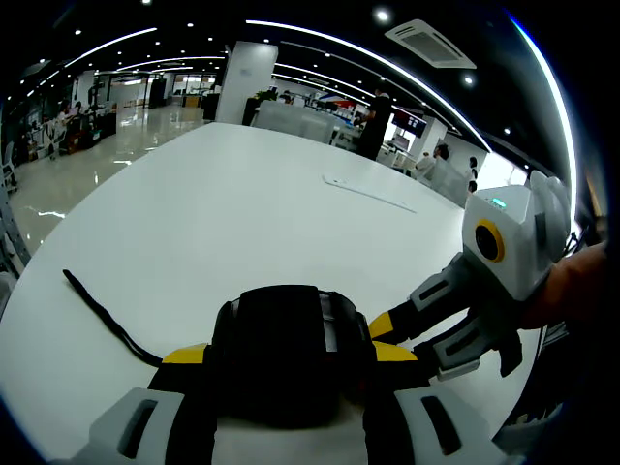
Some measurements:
depth reading for the surface at (133, 206): 8.4in.
est. distance the surface at (221, 272) to the surface at (160, 191): 7.6in.
the surface at (221, 272) z distance from camera: 7.3in.
the surface at (403, 216) z-depth: 16.7in.
